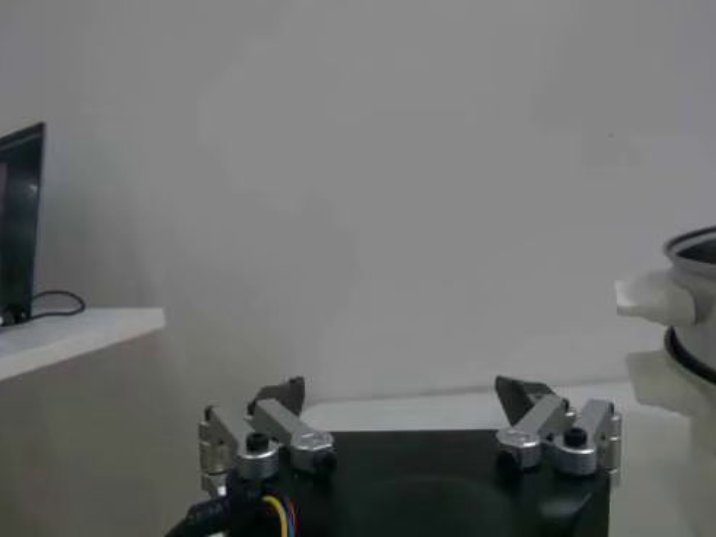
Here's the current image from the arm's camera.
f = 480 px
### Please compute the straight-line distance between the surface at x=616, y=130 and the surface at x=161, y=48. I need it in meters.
0.648

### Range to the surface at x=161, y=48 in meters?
0.728

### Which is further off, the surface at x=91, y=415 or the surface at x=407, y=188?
surface at x=91, y=415

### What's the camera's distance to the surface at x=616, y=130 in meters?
0.581

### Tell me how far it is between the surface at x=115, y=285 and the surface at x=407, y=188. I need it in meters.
0.514

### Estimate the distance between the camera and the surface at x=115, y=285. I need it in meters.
0.812

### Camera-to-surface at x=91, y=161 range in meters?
0.789

